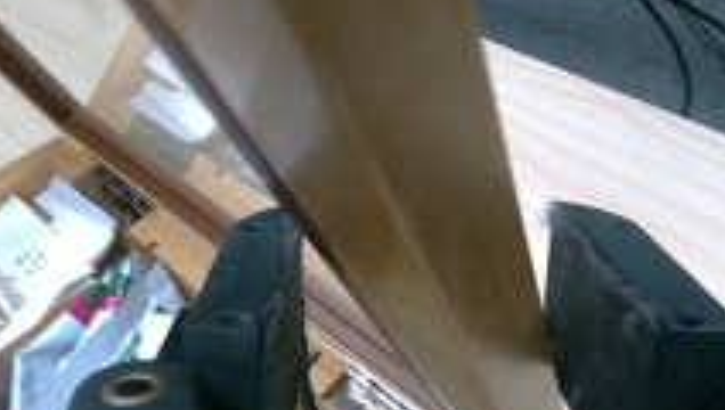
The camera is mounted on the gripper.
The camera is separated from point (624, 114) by 398 millimetres.
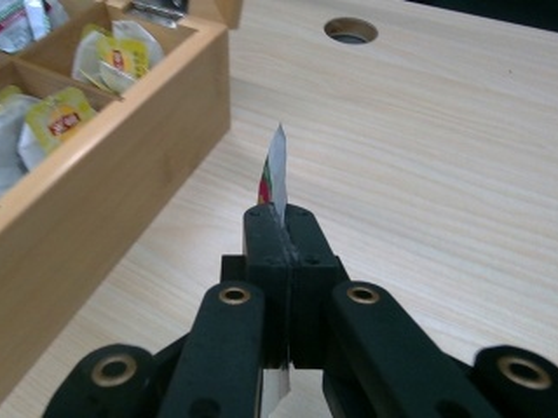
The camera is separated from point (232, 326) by 61 millimetres.
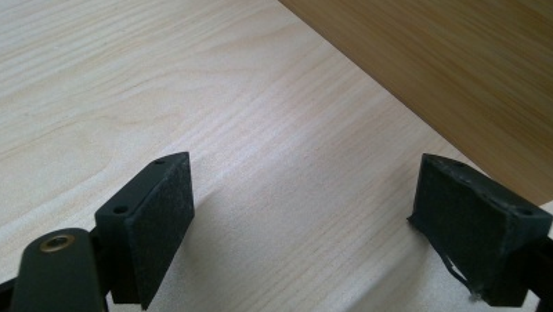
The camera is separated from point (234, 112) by 124 millimetres.
